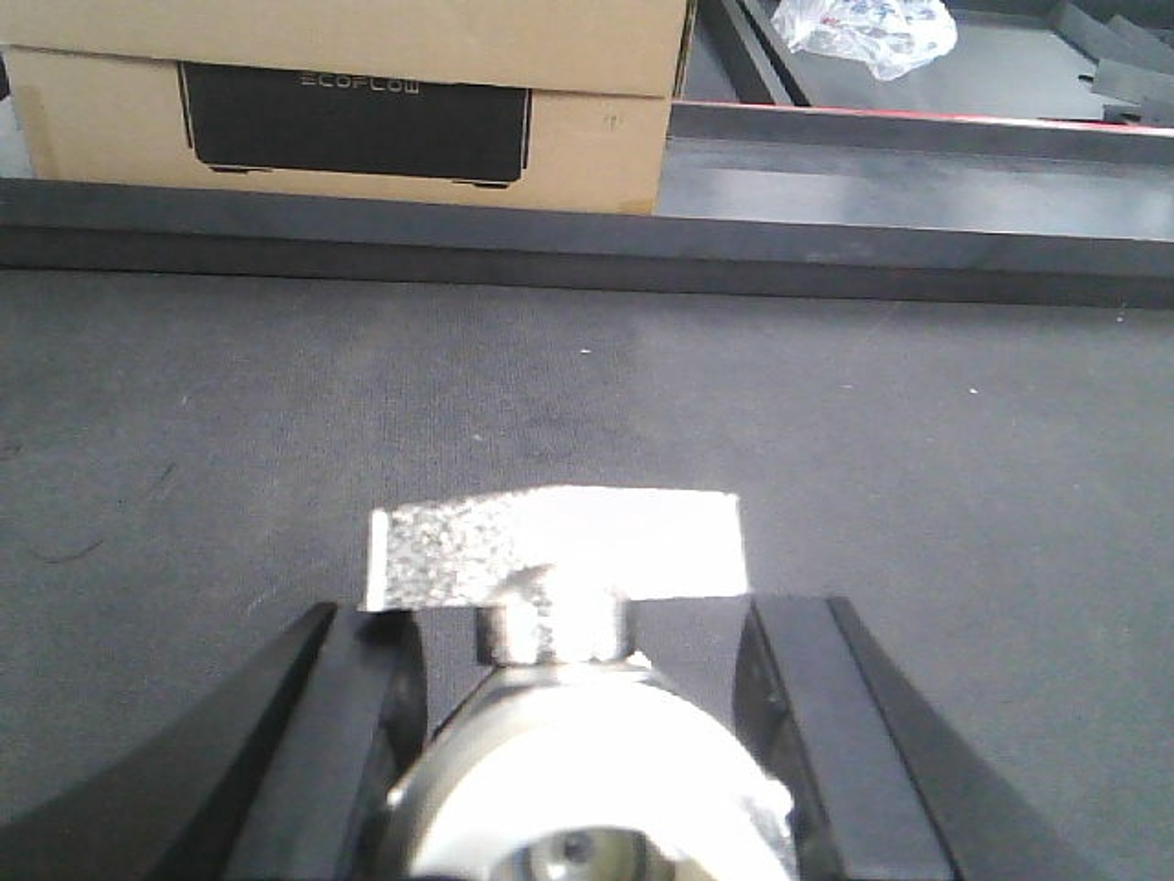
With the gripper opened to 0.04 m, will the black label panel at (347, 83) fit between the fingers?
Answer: No.
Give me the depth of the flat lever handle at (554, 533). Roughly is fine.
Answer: About 11 cm from the camera.
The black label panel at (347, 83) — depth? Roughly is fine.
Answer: Somewhere near 66 cm.
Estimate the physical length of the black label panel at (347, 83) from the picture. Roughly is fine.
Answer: About 25 cm.
